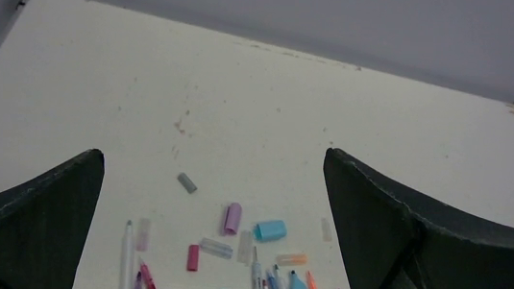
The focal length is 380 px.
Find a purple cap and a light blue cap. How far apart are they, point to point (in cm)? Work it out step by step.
Purple cap: pixel (234, 211), depth ≈ 51.5 cm
Light blue cap: pixel (268, 230), depth ≈ 51.4 cm
Difference across the image ≈ 5.3 cm
Depth difference = 51.5 − 51.4 = 0.1 cm
Distance = √(difference across the image² + depth difference²) = √(5.3² + 0.1²) = 5.3 cm
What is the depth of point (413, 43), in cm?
76.7
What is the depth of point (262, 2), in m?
0.700
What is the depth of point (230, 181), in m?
0.557
